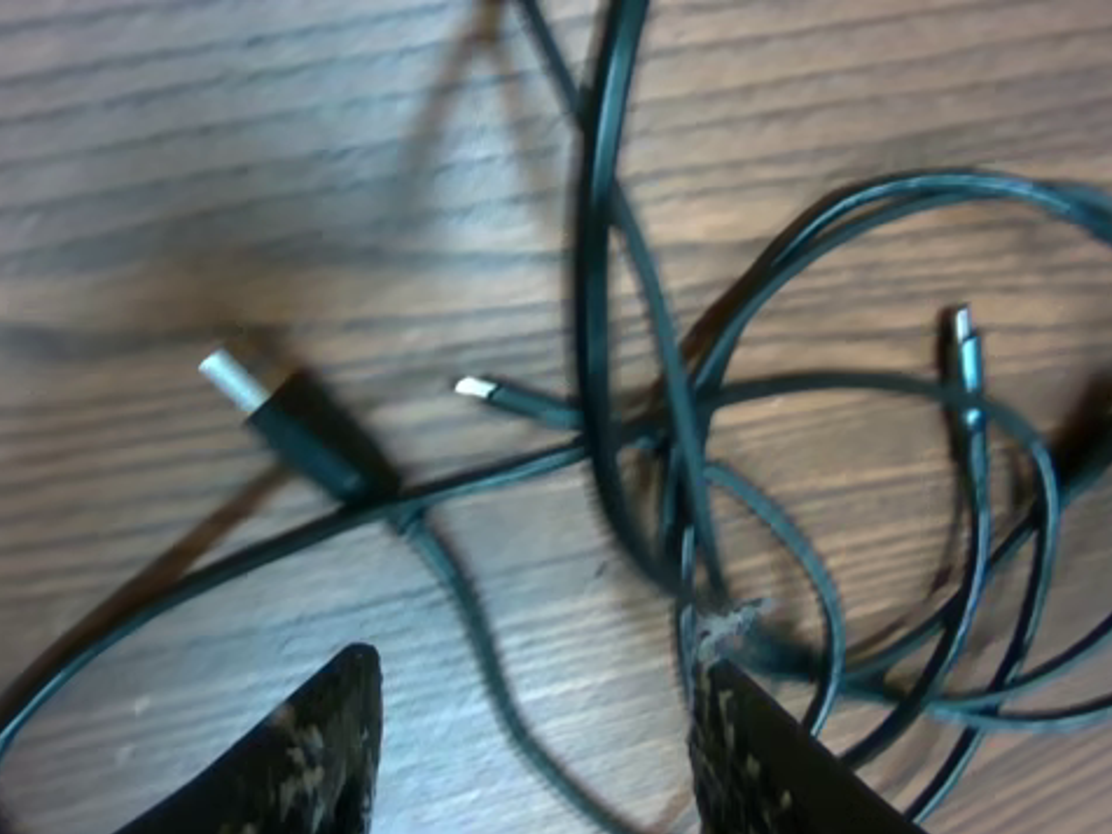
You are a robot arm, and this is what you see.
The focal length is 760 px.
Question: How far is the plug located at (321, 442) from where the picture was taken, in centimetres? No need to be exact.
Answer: 14 cm or so.

